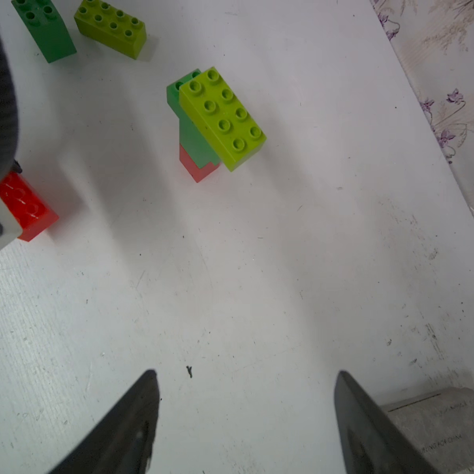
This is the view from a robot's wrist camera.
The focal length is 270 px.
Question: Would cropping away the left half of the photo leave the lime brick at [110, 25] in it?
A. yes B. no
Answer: B.

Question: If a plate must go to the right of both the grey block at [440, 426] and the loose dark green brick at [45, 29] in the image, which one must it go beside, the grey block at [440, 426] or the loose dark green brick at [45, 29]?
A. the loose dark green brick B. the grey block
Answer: B.

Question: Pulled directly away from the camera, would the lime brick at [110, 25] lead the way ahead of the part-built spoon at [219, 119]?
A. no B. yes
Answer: B.

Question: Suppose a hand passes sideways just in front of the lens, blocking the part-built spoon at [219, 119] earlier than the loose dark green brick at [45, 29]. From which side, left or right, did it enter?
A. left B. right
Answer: B.

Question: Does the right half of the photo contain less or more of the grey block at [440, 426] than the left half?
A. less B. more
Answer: B.

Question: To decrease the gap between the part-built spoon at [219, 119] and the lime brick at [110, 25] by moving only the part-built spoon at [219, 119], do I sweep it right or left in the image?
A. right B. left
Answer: B.

